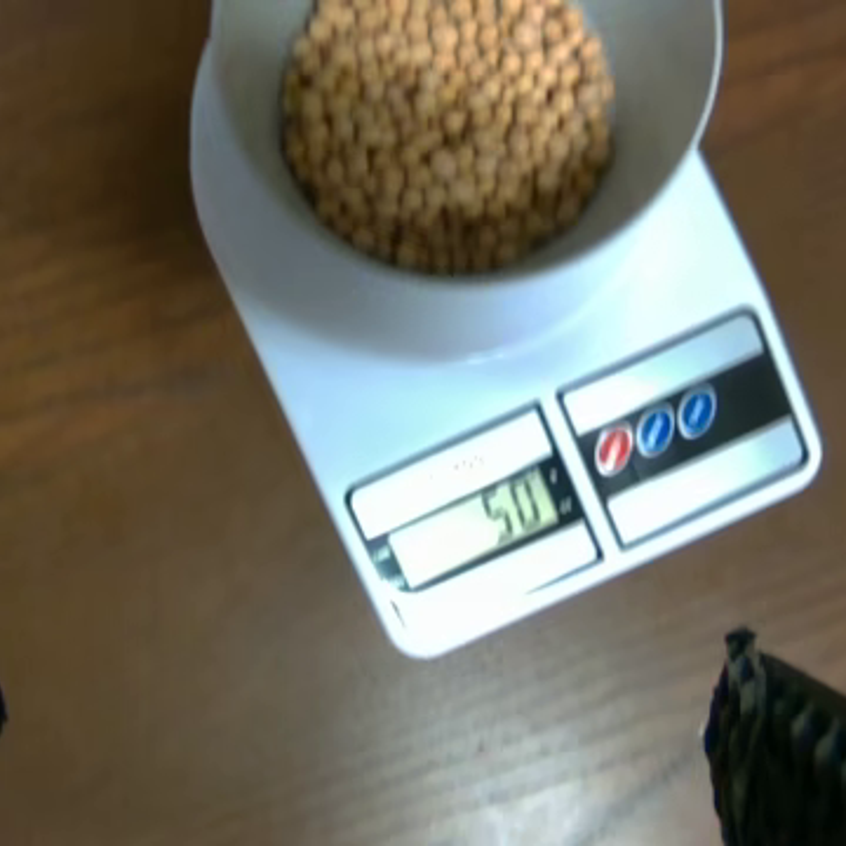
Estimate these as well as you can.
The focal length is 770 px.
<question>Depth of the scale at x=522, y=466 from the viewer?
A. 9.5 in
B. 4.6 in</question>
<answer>A</answer>
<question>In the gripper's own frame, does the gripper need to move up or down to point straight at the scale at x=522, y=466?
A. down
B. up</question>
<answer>A</answer>
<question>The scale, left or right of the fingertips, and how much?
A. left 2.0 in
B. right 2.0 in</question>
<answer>B</answer>
